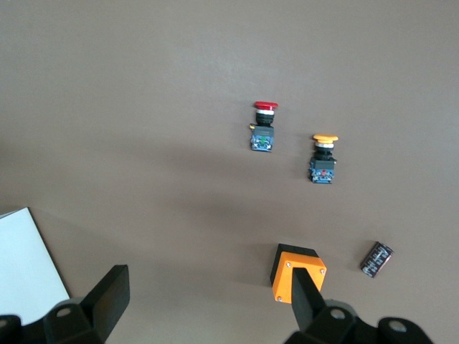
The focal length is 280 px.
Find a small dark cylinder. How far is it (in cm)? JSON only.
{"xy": [376, 259], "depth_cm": 50.2}
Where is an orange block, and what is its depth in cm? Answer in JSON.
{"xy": [285, 278], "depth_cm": 46.2}
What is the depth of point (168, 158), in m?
0.475
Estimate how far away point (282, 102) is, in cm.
45.7
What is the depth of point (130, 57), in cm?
44.0
